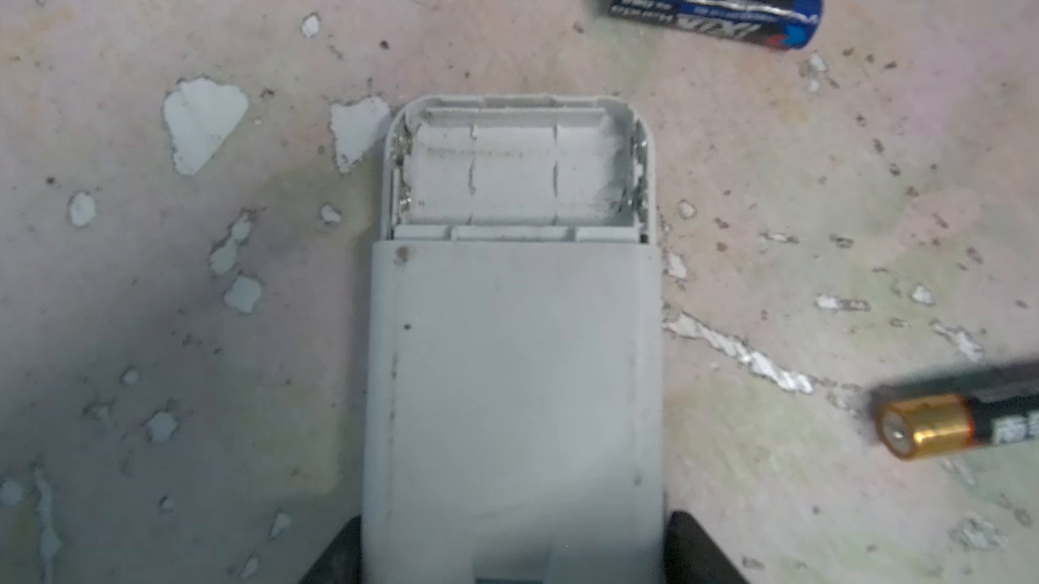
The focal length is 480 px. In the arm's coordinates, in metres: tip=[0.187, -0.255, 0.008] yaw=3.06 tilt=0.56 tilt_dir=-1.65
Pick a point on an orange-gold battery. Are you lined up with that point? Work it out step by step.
Orange-gold battery: pixel (1037, 408)
Where the gripper would land: (511, 538)
Error right in the picture ≈ 0.098 m
Error up in the picture ≈ 0.025 m
Picture right, in the arm's axes = (cos(yaw), sin(yaw)) = (cos(3.06), sin(3.06)) = (-0.997, 0.082)
Picture up, in the arm's axes = (-sin(yaw), cos(yaw)) = (-0.082, -0.997)
Move = error right · picture right + error up · picture up = 0.098 · (-0.997, 0.082) + 0.025 · (-0.082, -0.997) = (-0.100, -0.017) m
Goal = tip + move = (0.187, -0.255) + (-0.100, -0.017) = (0.087, -0.272) m
Length of the move = √((-0.100)² + (-0.017)²) = 0.101 m
Lined up (within 0.02 m)? 0.101 ≥ 0.02, so no
